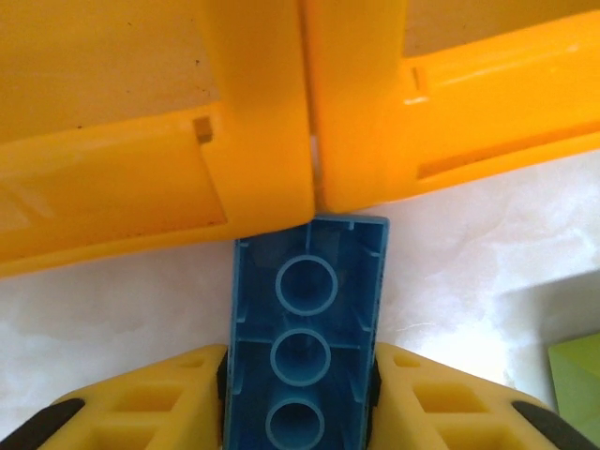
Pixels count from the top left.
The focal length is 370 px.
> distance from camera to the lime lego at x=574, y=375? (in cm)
Looking through the camera, the lime lego at x=574, y=375 is about 9.3 centimeters away.
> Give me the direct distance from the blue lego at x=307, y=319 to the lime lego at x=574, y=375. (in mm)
The estimated distance from the lime lego at x=574, y=375 to the blue lego at x=307, y=319 is 71 millimeters.
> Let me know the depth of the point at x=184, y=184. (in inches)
From the viewpoint of this photo, the point at x=184, y=184 is 2.1 inches away.
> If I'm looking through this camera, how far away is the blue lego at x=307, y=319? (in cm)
The distance between the lens and the blue lego at x=307, y=319 is 8.3 centimeters.
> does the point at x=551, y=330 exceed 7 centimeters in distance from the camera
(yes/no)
yes
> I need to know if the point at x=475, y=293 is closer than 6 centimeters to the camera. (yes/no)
no
